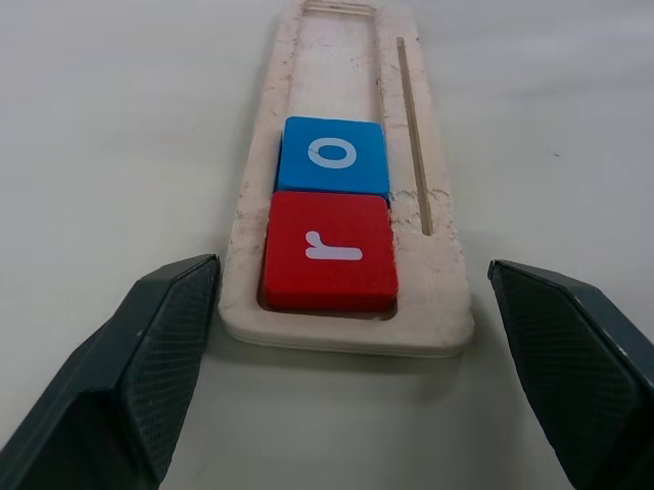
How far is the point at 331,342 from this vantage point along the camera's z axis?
0.283ft

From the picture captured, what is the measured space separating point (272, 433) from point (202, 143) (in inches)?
3.81

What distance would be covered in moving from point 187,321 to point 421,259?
0.185 feet

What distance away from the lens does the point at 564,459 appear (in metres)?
0.071

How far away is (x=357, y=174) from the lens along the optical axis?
0.109 m

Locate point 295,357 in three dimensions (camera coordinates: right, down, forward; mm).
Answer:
(-7, 26, 96)

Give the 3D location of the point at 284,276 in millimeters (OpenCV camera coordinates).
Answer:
(-9, 6, 87)

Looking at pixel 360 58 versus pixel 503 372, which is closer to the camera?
pixel 503 372

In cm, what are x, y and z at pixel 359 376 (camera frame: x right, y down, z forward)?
(0.7, 3.0, 9.4)

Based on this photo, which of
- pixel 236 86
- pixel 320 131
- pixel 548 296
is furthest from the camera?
pixel 236 86

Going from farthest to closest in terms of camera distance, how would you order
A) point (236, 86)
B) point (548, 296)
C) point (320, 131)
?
1. point (236, 86)
2. point (320, 131)
3. point (548, 296)

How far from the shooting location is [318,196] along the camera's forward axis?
4.03 inches

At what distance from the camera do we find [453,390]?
0.092 metres

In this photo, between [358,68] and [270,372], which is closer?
[270,372]

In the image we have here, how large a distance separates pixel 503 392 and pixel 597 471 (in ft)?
0.094

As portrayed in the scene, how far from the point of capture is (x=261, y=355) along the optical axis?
9.6cm

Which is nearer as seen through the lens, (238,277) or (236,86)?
(238,277)

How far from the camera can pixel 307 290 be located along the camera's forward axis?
0.086 m

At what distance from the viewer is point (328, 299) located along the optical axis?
0.087m

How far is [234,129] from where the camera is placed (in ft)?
0.471

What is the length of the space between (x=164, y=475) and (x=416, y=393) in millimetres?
54

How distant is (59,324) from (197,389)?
38 mm

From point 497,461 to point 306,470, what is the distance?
0.040 m
